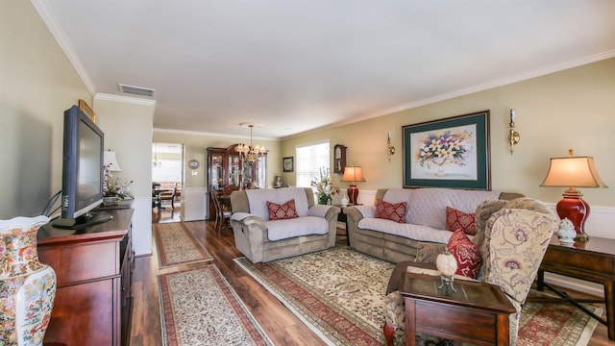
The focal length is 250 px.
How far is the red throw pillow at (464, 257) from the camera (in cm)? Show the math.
Opposite edges: (455, 230), (473, 278)
Physical size ≈ 34.3 cm
Size in pixels = √((473 - 455)² + (278 - 230)²) = 51 px
Distance = focal length · physical size / size in pixels = 250 · 34.3 / 51 = 168.1 cm
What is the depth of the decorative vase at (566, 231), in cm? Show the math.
Opposite edges: (567, 218), (567, 245)
Physical size ≈ 23.9 cm
Size in pixels = 245 - 218 = 27 px
Distance = focal length · physical size / size in pixels = 250 · 23.9 / 27 = 221.3 cm
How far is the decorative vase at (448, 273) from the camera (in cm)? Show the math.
Opposite edges: (446, 249), (446, 291)
Physical size ≈ 22.9 cm
Size in pixels = 291 - 249 = 42 px
Distance = focal length · physical size / size in pixels = 250 · 22.9 / 42 = 136.3 cm
